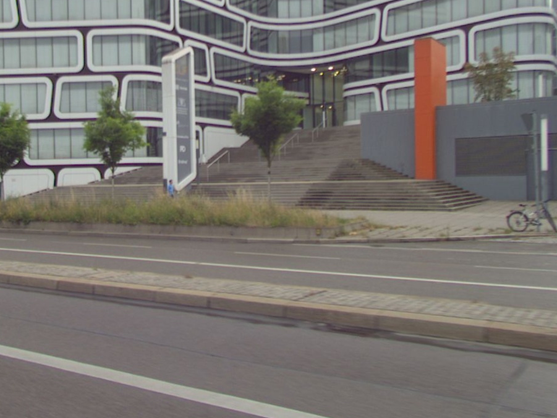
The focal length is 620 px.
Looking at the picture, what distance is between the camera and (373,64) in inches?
2386

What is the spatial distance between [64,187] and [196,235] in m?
27.1

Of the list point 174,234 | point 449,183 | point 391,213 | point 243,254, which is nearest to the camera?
point 243,254

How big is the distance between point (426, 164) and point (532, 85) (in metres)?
17.5

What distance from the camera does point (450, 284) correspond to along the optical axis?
11.2 meters

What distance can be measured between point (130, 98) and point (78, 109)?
4.14 meters

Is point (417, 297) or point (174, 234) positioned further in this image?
point (174, 234)

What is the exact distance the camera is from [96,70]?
4608 centimetres

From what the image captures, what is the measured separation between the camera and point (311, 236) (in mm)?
21073

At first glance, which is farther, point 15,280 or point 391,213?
point 391,213

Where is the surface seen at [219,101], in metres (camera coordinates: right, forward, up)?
(-5.36, 56.33, 9.57)

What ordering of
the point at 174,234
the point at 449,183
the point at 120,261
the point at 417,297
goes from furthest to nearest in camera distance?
the point at 449,183
the point at 174,234
the point at 120,261
the point at 417,297

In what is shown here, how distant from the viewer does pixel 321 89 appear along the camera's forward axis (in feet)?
226

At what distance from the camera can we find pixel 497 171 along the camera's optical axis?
127ft

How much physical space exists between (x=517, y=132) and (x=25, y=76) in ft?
111

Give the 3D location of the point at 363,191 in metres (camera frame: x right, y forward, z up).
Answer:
(4.27, 33.96, 0.93)

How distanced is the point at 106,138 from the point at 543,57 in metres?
38.3

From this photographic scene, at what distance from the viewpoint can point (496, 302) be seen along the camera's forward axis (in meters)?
9.09

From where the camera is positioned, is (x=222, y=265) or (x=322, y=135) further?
(x=322, y=135)

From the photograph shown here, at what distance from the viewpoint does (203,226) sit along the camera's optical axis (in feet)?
74.1

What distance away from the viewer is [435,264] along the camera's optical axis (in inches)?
612

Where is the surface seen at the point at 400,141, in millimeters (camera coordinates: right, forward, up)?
(7310, 40945, 4097)

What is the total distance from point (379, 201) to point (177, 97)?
13.8m
